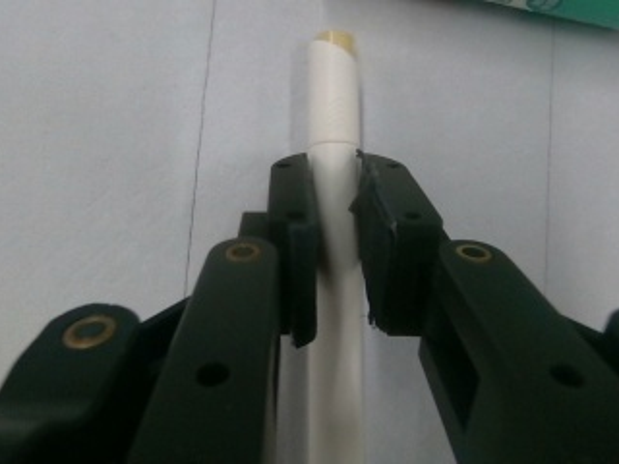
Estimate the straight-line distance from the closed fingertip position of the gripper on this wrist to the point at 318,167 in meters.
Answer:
0.013

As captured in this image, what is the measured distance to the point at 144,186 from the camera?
0.110m

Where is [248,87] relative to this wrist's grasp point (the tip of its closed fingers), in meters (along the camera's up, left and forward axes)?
(0.034, 0.020, 0.004)

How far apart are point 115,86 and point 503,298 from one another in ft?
0.352

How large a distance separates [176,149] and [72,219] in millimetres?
33

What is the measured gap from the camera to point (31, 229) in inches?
4.31

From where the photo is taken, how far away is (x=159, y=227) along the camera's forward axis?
4.32 inches

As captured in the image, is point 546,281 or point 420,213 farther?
point 546,281

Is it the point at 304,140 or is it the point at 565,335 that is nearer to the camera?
the point at 565,335

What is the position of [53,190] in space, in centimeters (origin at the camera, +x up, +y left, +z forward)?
(1.1, 6.8, 11.0)

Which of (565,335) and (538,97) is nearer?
(565,335)

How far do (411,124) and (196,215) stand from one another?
6.1 centimetres

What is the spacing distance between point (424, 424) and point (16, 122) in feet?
0.438

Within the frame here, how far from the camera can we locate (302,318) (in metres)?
0.087

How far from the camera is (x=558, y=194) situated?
0.110 metres

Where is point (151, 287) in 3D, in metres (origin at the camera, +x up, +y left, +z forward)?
(-0.014, 0.041, 0.108)

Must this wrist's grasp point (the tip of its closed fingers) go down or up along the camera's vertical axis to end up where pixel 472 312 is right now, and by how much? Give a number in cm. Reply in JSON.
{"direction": "down", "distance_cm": 1.7}

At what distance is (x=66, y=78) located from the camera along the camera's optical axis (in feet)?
0.368

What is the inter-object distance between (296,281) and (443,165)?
54 millimetres

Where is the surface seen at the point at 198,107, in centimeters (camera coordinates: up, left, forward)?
(3.3, 3.0, 11.2)

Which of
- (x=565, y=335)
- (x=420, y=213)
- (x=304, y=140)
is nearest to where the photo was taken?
(x=565, y=335)

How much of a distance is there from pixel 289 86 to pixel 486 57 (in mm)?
54

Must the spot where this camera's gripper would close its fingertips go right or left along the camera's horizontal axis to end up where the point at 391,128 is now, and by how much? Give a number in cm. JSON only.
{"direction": "right", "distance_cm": 1.8}

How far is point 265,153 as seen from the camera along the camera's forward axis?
0.364 feet

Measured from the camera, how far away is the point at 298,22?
11.3 centimetres

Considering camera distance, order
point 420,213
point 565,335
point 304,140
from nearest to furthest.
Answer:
point 565,335, point 420,213, point 304,140

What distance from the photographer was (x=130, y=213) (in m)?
0.110
